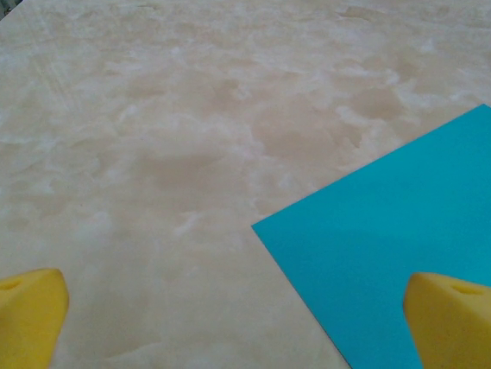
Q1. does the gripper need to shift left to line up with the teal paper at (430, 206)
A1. no

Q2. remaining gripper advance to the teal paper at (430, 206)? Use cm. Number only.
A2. 8.8

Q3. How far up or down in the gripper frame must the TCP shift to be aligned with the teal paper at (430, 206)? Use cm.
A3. down: 3.1

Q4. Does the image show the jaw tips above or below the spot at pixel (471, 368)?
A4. above

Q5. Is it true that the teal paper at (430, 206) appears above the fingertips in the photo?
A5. yes

